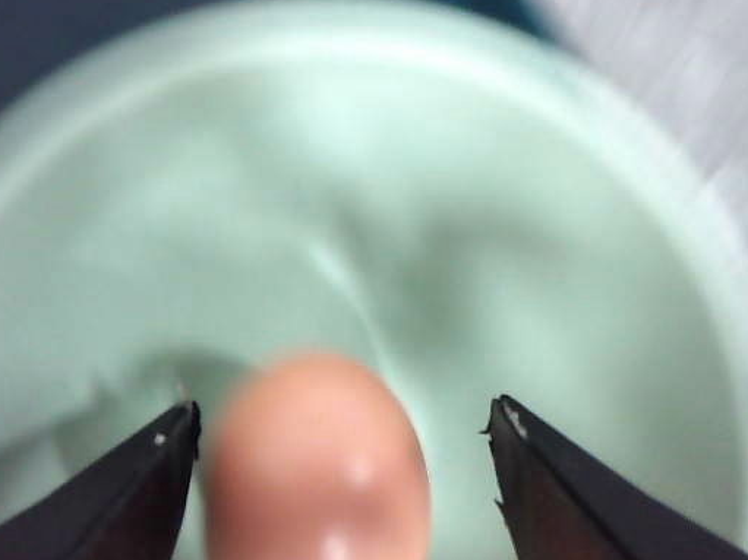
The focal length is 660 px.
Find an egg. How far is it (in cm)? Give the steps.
Pixel: (318, 486)
Edges: (204, 482), (428, 482)
Span in pixels = 428 - 204 = 224 px
Actual span: about 3.8 cm
Distance = focal length * actual span / span in pixels = 660 * 3.8 / 224 = 11.2 cm
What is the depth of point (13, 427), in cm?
13.7
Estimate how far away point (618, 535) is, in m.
0.080
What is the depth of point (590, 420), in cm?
15.2
